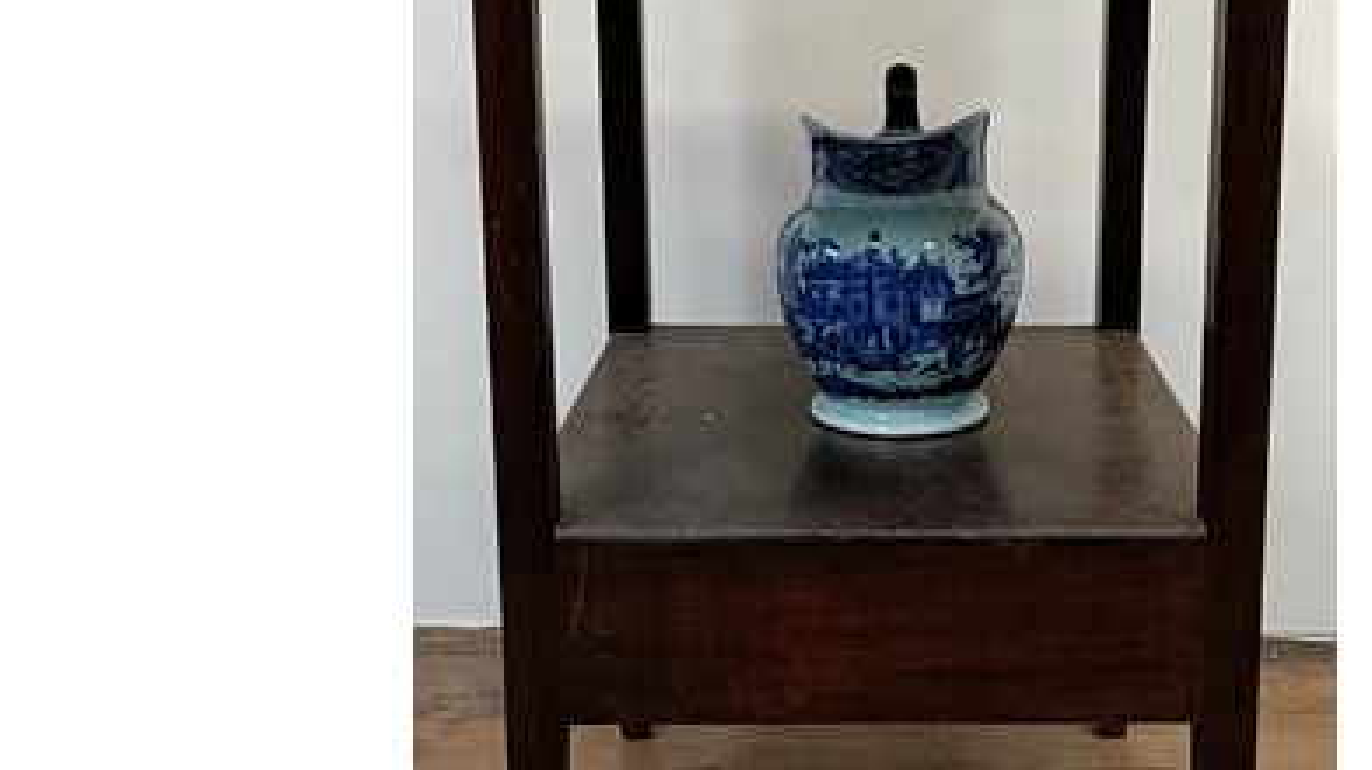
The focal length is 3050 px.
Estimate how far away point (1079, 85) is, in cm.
241.9
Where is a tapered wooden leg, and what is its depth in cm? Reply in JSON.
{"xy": [526, 432], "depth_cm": 175.6}
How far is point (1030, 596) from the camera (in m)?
1.770
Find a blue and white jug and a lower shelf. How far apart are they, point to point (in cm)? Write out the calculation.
Blue and white jug: at (901, 271), depth ~ 192.7 cm
Lower shelf: at (876, 544), depth ~ 176.6 cm
Difference in the image plane ~ 15.8 cm
Depth difference = 192.7 - 176.6 = 16.1 cm
Straight-line distance = sqrt(difference in the image plane**2 + depth difference**2) = sqrt(15.8**2 + 16.1**2) = 22.6 cm
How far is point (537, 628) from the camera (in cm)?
177.3
